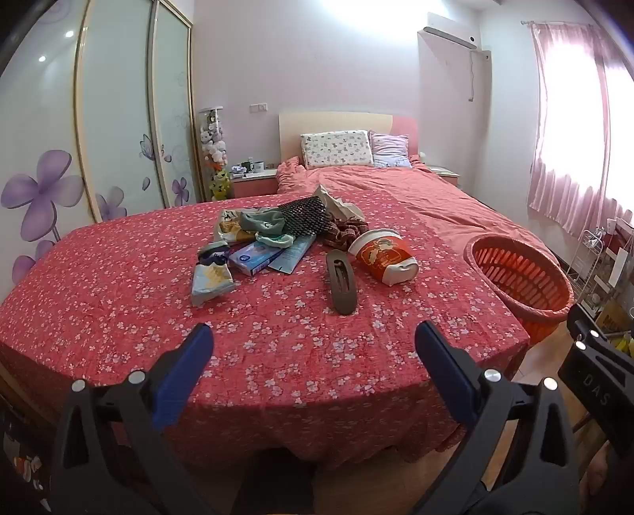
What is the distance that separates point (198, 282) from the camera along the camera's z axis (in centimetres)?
28.7

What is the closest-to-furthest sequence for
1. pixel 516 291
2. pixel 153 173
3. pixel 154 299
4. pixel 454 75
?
1. pixel 154 299
2. pixel 516 291
3. pixel 153 173
4. pixel 454 75

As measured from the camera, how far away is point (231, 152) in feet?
7.18

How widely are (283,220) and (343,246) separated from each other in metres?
0.11

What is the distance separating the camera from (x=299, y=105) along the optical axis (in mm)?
2065

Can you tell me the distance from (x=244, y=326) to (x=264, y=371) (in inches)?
2.56

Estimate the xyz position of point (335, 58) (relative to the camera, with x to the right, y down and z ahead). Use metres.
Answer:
(0.188, -1.986, 1.840)

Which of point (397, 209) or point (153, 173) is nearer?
point (397, 209)

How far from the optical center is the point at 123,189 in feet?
3.33

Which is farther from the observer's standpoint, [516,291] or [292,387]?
[516,291]

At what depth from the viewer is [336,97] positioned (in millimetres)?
2070

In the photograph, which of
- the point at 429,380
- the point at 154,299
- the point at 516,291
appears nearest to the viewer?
the point at 429,380

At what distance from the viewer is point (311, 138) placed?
2.06 metres

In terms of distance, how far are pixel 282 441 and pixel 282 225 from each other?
31.6 cm

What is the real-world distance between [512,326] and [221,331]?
1.194ft

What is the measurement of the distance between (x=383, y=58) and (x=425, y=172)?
1346 millimetres

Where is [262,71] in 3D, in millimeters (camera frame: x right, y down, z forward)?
(-522, -1796, 1820)

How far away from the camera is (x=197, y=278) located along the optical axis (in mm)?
290

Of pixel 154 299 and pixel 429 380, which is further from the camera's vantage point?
pixel 154 299

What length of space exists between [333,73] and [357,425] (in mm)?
2646

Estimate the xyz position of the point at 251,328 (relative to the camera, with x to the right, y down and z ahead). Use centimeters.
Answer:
(-7.2, 7.9, 25.7)

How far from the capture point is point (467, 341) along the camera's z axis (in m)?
0.23

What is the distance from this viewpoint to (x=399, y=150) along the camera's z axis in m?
2.22
